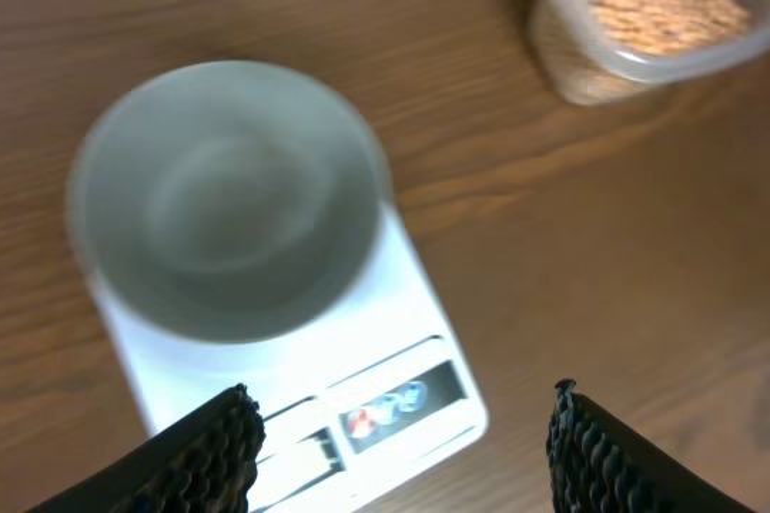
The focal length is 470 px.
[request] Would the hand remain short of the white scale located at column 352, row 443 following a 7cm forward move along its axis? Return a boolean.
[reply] true
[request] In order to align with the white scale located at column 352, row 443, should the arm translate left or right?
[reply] Left, no doubt.
